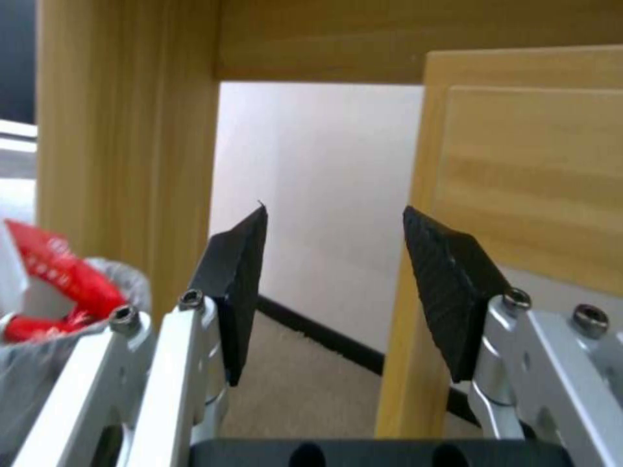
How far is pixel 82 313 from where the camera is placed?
0.41 m

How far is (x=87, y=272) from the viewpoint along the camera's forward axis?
43.0cm

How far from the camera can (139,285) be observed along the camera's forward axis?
1.539 feet

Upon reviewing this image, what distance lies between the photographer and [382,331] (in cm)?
84.8

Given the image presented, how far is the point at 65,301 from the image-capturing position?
42.0cm

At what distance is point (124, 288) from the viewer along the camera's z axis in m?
0.46

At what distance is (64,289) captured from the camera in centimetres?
42.0
